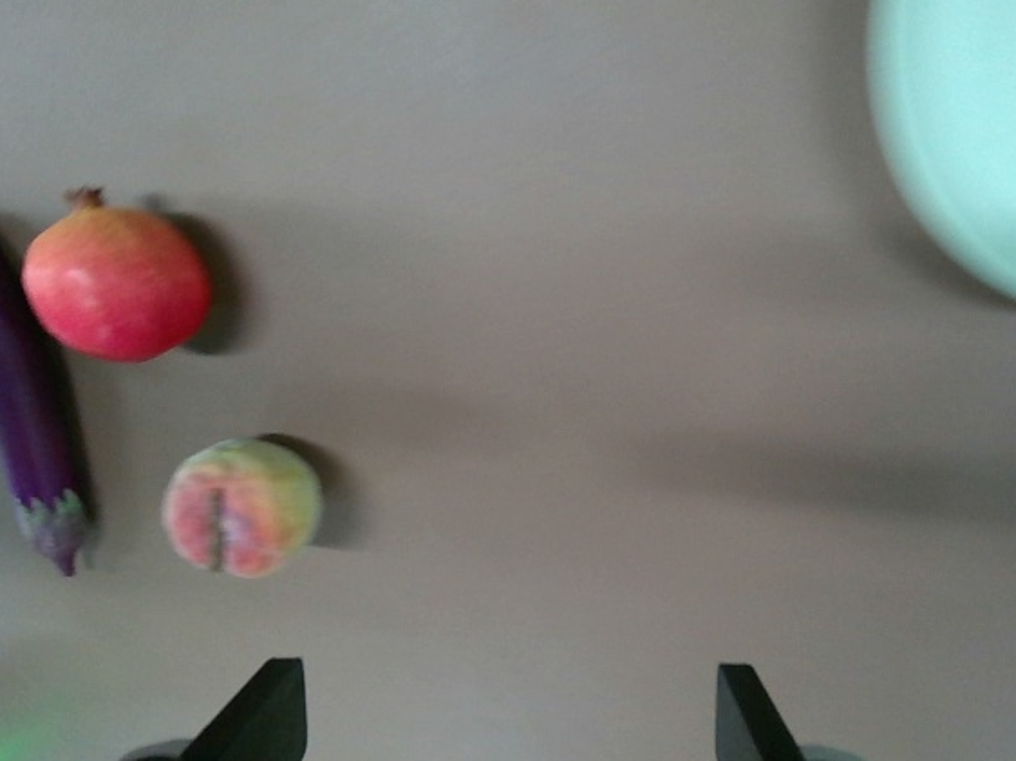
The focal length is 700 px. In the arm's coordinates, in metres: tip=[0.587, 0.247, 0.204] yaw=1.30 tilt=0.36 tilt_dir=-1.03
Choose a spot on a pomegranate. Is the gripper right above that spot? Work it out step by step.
Pomegranate: at (118, 282)
Going straight down, the gripper lands at: (641, 395)
Offset right in the image ≈ -0.244 m
Offset up in the image ≈ 0.060 m
Image right, in the arm's axes = (cos(yaw), sin(yaw)) = (cos(1.30), sin(1.30)) = (0.267, 0.964)
Image up, in the arm's axes = (-sin(yaw), cos(yaw)) = (-0.964, 0.267)
Move = offset right × image right + offset up × image up = -0.244 × (0.267, 0.964) + 0.060 × (-0.964, 0.267) = (-0.123, -0.219) m
Goal = tip + move = (0.587, 0.247) + (-0.123, -0.219) = (0.464, 0.028) m
Length of the move = √((-0.123)² + (-0.219)²) = 0.251 m
Lined up (within 0.02 m)? 0.251 ≥ 0.02, so no
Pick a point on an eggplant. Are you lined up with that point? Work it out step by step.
Eggplant: at (33, 423)
Going straight down, the gripper lands at: (641, 395)
Offset right in the image ≈ -0.372 m
Offset up in the image ≈ -0.037 m
Image right, in the arm's axes = (cos(yaw), sin(yaw)) = (cos(1.30), sin(1.30)) = (0.267, 0.964)
Image up, in the arm's axes = (-sin(yaw), cos(yaw)) = (-0.964, 0.267)
Move = offset right × image right + offset up × image up = -0.372 × (0.267, 0.964) + (-0.037) × (-0.964, 0.267) = (-0.064, -0.368) m
Goal = tip + move = (0.587, 0.247) + (-0.064, -0.368) = (0.523, -0.121) m
Length of the move = √((-0.064)² + (-0.368)²) = 0.374 m
Lined up (within 0.02 m)? 0.374 ≥ 0.02, so no
